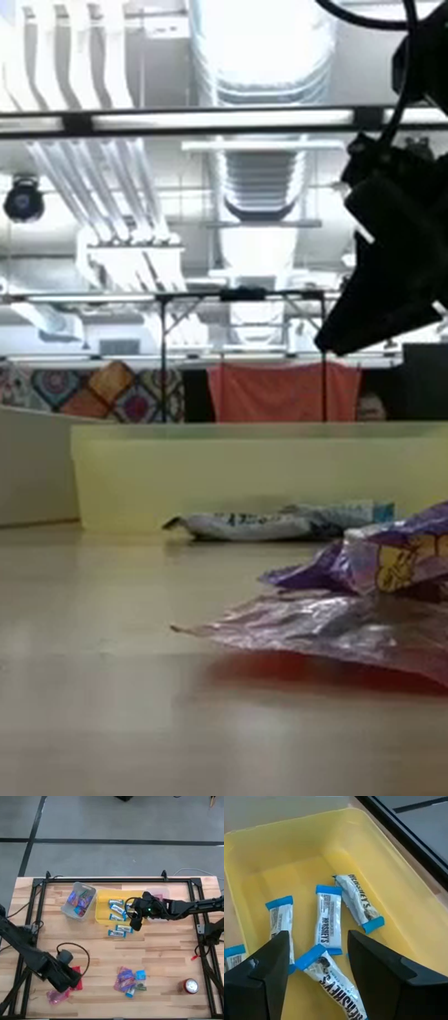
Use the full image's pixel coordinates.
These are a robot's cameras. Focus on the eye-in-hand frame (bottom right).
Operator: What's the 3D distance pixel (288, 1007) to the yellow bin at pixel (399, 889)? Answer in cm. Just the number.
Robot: 18.1
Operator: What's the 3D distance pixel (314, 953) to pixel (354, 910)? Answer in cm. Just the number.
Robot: 7.4
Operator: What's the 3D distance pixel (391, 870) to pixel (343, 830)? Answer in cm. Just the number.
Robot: 9.0
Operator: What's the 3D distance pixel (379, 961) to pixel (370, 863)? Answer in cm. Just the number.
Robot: 22.6
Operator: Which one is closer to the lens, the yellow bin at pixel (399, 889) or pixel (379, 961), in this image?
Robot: pixel (379, 961)
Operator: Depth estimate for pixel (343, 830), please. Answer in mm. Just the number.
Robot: 286
